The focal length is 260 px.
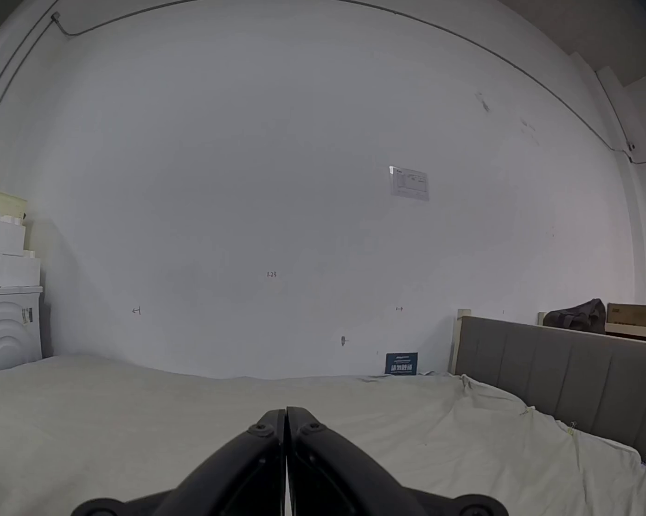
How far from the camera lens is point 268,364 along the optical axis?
1084 mm

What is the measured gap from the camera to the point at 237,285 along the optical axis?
1106 millimetres

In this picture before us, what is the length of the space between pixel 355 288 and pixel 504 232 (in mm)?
1059

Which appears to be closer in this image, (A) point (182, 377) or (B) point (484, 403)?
(B) point (484, 403)

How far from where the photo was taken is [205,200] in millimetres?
1124

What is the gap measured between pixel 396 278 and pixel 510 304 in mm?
839

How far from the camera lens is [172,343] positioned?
1017 mm

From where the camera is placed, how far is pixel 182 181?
1.11m

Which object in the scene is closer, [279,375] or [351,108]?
[279,375]

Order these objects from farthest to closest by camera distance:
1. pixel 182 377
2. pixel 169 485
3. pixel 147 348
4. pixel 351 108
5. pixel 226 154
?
1. pixel 351 108
2. pixel 226 154
3. pixel 147 348
4. pixel 182 377
5. pixel 169 485

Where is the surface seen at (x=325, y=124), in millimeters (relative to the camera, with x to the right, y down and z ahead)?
(27, -692, 1274)

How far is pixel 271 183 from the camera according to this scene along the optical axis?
1.19 metres

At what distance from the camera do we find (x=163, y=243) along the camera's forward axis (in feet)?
3.50

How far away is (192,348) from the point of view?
40.59 inches

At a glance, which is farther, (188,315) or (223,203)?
(223,203)

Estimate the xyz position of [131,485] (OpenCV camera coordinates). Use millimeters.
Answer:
(-343, 408, 262)

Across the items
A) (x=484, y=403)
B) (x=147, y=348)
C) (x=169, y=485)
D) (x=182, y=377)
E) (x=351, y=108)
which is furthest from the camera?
(x=351, y=108)

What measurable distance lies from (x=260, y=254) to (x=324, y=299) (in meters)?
0.35

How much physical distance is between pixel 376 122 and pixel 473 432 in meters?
1.45

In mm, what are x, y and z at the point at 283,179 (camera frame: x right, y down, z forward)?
(-177, -371, 1201)

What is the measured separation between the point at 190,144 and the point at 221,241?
0.54 m

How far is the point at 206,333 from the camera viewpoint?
3.454 ft

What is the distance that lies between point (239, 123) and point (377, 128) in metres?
0.72
